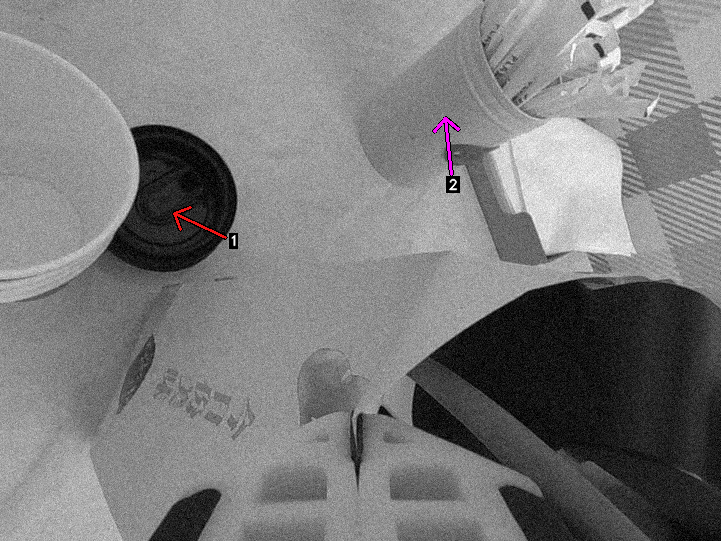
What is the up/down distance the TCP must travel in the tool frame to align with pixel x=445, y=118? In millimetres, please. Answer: 26 millimetres up
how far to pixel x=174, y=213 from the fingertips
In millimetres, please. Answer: 250 millimetres
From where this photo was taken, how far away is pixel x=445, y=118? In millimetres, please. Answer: 365 millimetres
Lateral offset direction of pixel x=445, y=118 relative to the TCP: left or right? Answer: Right
